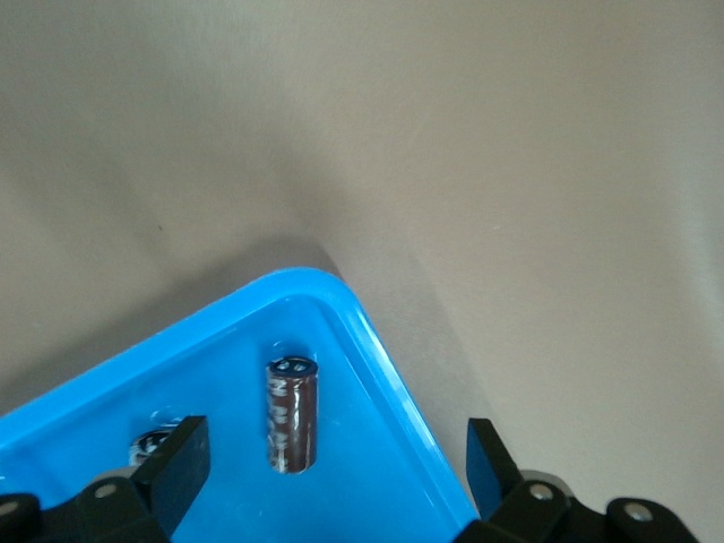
| depth to pixel column 112, row 105 | 22.5 centimetres |
| pixel column 682, row 248 distance from lens | 28.7 centimetres |
| distance camera to pixel column 259, row 87 | 23.3 centimetres |
| viewer distance to pixel column 516, row 212 | 26.7 centimetres |
| camera depth of pixel column 567, row 431 | 30.8 centimetres |
| pixel column 565, row 376 depth estimate | 29.7 centimetres |
